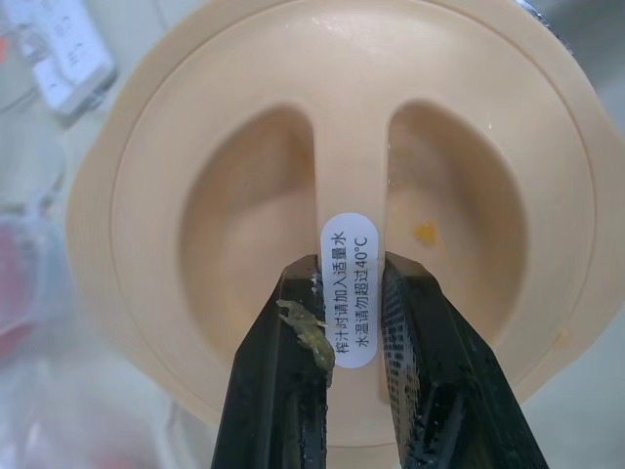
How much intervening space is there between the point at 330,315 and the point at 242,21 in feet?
0.227

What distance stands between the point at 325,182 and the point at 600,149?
65 millimetres

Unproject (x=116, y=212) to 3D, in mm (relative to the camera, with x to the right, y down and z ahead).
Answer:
(-46, -6, 91)

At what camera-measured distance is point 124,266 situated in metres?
0.095

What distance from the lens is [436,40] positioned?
0.279 ft

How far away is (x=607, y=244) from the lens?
0.094 m

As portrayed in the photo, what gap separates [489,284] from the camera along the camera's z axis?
0.341 ft

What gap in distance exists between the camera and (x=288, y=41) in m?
0.083

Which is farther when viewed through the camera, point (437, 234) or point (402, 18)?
point (437, 234)

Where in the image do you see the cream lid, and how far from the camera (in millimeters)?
(342, 147), 86 millimeters

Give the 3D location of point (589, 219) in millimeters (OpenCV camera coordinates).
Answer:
(69, -5, 93)

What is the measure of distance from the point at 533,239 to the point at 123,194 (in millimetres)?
100

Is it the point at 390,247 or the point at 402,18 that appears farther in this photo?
the point at 390,247

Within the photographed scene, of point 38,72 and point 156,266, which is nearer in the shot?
point 156,266

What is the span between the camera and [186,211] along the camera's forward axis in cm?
9.4

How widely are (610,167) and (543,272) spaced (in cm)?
2.9

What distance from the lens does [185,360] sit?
0.345 feet

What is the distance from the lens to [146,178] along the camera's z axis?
89mm
